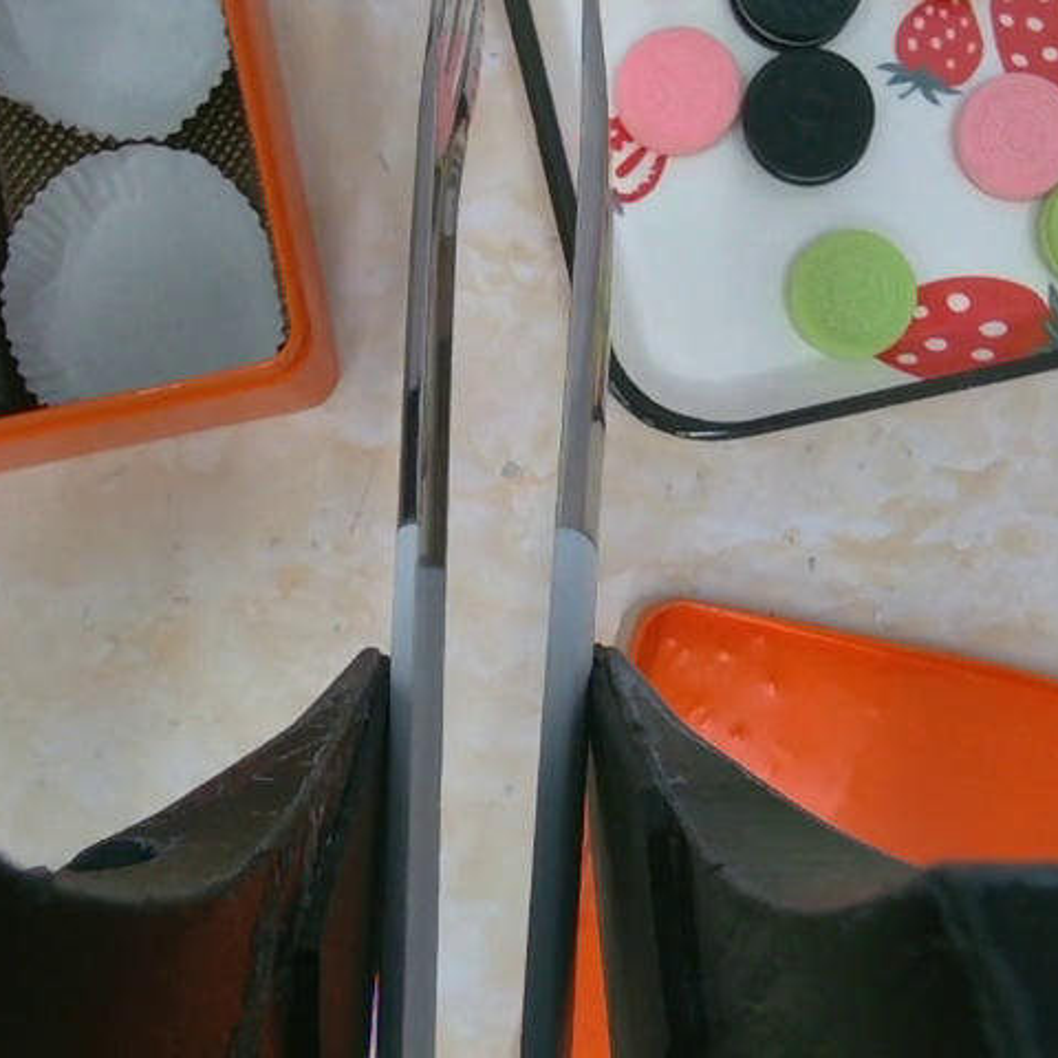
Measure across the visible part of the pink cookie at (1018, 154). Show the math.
Actual span ≈ 4.5 cm
Endpoints: (1018, 73), (1018, 199)
Span in pixels = 199 - 73 = 126 px
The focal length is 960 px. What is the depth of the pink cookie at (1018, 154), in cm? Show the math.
Distance from the camera = focal length × actual span / span in pixels = 960 × 4.5 / 126 = 34.3 cm
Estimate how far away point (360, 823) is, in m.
0.10
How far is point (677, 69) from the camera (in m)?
0.34
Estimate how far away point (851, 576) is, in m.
0.34
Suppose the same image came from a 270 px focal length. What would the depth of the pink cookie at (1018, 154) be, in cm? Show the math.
Distance from the camera = focal length × actual span / span in pixels = 270 × 4.5 / 126 = 9.6 cm
